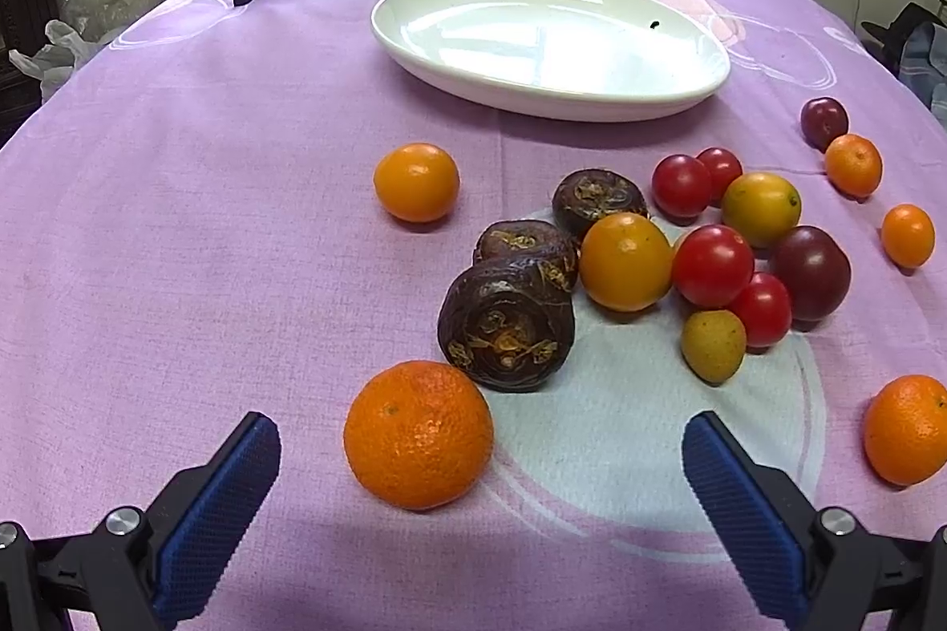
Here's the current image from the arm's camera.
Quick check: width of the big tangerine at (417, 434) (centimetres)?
Roughly 4.2 cm

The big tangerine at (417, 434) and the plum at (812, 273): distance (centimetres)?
Roughly 16.8 cm

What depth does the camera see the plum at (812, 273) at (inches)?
Roughly 6.8 in

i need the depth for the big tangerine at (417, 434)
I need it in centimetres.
Roughly 12.4 cm

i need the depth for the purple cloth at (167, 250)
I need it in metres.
Roughly 0.202 m

